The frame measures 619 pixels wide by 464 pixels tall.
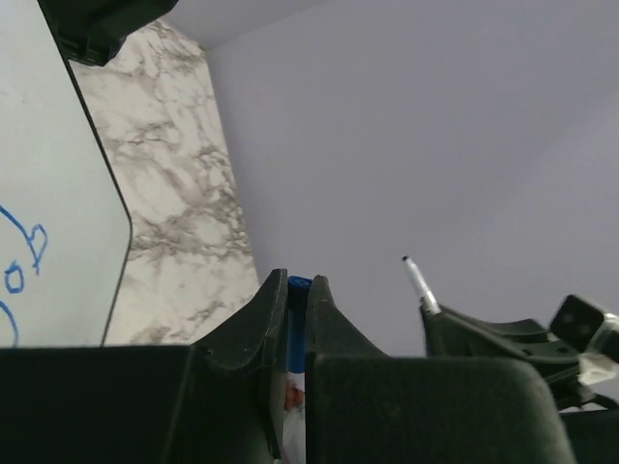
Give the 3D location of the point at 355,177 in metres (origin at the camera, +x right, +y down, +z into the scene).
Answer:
(0.086, -0.117, 0.750)

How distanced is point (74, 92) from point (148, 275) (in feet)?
0.870

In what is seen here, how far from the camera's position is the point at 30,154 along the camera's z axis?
0.242 m

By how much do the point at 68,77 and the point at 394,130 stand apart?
1.841ft

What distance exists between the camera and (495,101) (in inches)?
26.23

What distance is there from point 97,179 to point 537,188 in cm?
67.2

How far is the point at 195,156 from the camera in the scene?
0.671 metres

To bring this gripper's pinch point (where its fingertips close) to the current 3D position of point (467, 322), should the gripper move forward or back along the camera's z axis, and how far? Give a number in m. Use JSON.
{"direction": "forward", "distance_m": 0.126}

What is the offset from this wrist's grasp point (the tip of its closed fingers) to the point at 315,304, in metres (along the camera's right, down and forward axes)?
(0.007, 0.000, -0.041)

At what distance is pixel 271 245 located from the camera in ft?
2.669

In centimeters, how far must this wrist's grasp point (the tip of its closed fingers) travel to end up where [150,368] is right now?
11.7

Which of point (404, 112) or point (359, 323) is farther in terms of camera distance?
point (359, 323)

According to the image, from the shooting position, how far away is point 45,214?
0.867 ft

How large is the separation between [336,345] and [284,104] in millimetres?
759

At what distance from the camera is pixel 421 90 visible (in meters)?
0.701

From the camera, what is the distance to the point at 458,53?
2.220 ft

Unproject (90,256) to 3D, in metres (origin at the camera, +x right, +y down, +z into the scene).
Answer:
(-0.201, 0.018, 0.340)

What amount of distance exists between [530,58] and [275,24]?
48.5 cm

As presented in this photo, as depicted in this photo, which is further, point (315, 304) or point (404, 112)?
point (404, 112)

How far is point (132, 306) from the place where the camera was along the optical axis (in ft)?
1.517

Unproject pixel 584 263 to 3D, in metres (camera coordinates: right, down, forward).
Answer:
(0.473, 0.047, 0.649)

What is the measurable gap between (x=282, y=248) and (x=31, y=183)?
578 mm

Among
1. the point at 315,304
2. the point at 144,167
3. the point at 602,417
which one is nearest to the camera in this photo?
the point at 315,304

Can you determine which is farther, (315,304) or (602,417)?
(602,417)

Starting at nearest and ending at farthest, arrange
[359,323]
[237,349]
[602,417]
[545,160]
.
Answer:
[237,349] < [602,417] < [545,160] < [359,323]

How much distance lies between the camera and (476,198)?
2.263 ft

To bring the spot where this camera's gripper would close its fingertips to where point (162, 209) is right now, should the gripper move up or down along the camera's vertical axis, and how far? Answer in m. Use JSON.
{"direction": "up", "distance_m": 0.059}
